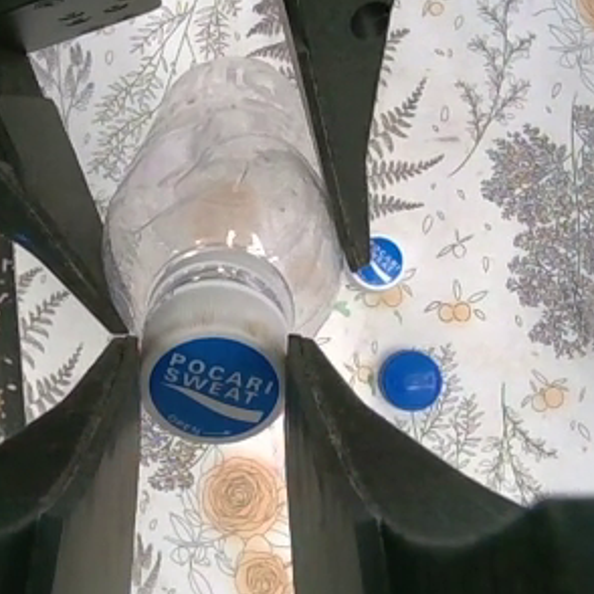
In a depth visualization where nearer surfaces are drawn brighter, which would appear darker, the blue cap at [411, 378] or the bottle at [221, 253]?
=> The blue cap.
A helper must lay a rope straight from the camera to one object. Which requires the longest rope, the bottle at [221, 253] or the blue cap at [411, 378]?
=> The blue cap.
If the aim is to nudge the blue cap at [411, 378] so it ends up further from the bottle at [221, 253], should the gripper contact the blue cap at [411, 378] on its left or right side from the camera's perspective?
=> Left.
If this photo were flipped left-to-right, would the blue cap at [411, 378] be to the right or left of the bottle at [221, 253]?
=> Left.
